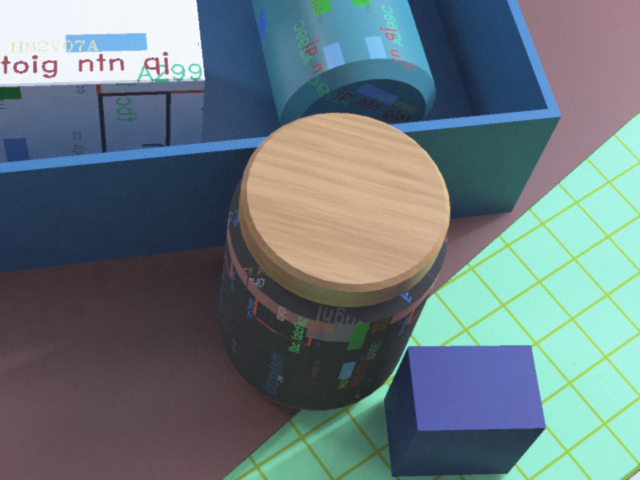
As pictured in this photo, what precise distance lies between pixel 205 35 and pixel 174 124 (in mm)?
101

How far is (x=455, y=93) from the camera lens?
0.55 metres

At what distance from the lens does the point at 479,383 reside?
1.360 ft

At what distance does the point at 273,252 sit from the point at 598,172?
0.761 feet

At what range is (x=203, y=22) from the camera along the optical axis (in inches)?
21.57

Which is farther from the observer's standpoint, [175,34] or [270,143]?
[175,34]

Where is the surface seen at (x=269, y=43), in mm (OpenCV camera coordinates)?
(-23, -88, 491)

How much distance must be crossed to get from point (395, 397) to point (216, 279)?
0.10 m

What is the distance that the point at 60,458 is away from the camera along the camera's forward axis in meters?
0.43

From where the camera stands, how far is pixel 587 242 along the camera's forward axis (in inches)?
20.36

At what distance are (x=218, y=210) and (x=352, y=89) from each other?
76mm

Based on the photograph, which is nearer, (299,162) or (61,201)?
(299,162)

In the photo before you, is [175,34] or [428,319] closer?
[175,34]

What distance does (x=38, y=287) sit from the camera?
0.47 m

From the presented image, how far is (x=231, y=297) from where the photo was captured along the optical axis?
414 millimetres

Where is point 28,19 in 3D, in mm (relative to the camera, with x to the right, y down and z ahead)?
(-116, -88, 439)

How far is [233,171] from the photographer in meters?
0.44

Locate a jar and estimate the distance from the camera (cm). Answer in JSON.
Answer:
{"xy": [330, 259], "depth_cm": 36.9}
